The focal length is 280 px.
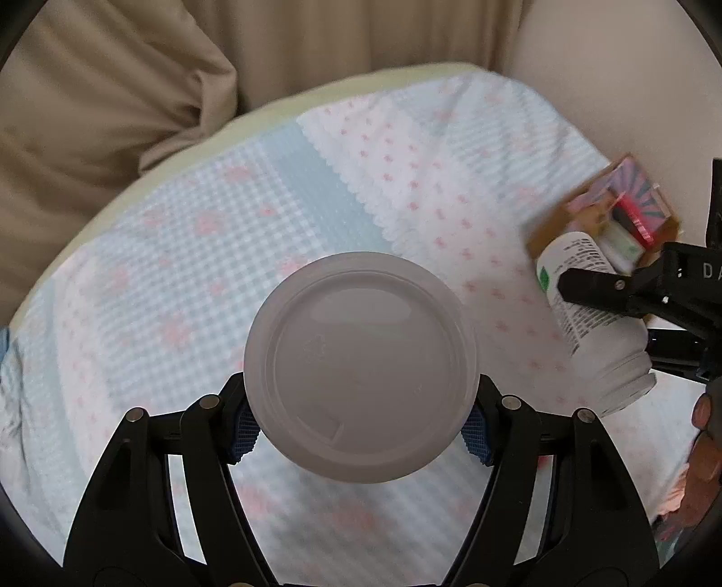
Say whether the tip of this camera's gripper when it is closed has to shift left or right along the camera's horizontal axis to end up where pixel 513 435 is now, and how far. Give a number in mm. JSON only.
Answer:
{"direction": "right", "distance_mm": 41}

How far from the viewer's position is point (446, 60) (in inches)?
24.75

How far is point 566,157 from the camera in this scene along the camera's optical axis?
41.7 cm

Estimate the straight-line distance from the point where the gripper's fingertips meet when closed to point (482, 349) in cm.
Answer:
20.7

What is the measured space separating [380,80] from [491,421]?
2.219 feet

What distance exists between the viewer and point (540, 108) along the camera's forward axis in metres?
0.469

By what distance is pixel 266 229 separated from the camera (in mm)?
345

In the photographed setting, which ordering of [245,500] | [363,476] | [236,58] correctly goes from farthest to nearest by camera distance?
[236,58] → [245,500] → [363,476]

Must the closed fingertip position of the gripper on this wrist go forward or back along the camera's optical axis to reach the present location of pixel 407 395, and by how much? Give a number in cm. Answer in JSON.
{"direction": "back", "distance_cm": 5.3}

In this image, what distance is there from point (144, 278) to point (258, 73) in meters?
0.443

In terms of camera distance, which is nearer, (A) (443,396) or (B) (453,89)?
(A) (443,396)

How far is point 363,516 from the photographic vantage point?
0.673ft

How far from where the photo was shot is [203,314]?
0.972ft

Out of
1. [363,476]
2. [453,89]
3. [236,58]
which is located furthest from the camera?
[453,89]

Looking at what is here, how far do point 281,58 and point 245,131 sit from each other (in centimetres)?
18.9

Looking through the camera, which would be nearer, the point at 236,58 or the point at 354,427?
the point at 354,427

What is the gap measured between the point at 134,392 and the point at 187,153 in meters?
0.430

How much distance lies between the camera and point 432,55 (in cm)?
60.5

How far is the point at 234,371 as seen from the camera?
10.64 inches

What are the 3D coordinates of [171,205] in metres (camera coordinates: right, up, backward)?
(-0.311, 0.122, -0.365)

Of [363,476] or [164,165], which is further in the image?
[164,165]

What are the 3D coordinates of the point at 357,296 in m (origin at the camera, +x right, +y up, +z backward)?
(-0.001, -0.005, -0.085)

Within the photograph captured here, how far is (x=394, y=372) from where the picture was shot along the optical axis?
79 mm

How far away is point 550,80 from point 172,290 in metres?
1.057

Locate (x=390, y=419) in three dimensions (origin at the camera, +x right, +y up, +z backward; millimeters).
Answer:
(9, -42, -75)

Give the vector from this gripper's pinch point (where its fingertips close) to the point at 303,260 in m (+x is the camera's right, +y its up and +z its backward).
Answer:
(-0.069, 0.058, -0.196)

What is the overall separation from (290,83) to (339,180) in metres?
0.338
